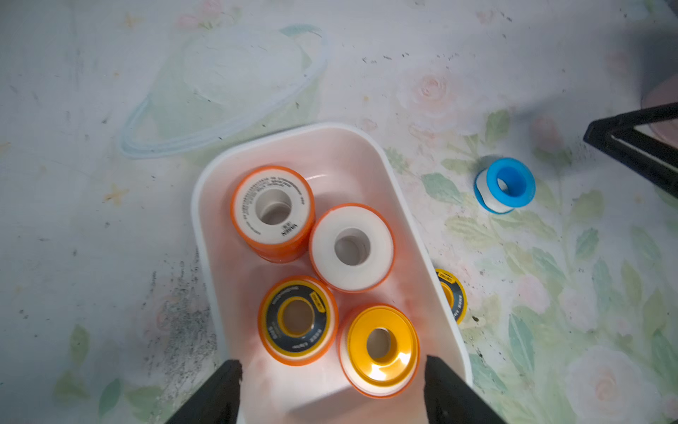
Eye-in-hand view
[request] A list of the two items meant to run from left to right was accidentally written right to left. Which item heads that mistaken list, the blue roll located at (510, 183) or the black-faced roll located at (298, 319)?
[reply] The blue roll
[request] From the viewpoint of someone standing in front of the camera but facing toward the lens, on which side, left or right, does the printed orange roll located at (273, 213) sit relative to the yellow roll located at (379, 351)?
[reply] Right
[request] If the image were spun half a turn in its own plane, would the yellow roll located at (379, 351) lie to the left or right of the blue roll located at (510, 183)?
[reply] Right
